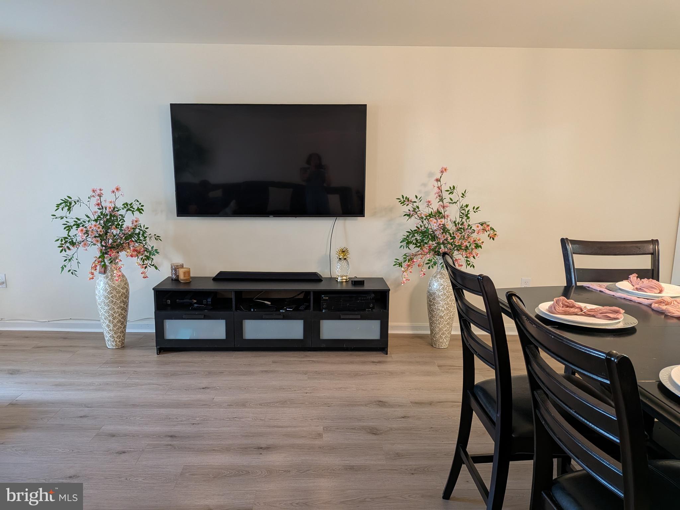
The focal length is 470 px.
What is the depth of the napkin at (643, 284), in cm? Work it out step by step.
Edges: (627, 279), (663, 290)
Real size ≈ 15.9 cm
Size in pixels = √((663 − 627)² + (290 − 279)²) = 38 px
Depth = focal length × real size / size in pixels = 470 × 15.9 / 38 = 196.7 cm
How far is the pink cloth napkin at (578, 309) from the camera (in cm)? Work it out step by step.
Edges: (549, 305), (623, 313)
Real size ≈ 25.8 cm
Size in pixels = √((623 − 549)² + (313 − 305)²) = 74 px
Depth = focal length × real size / size in pixels = 470 × 25.8 / 74 = 163.9 cm
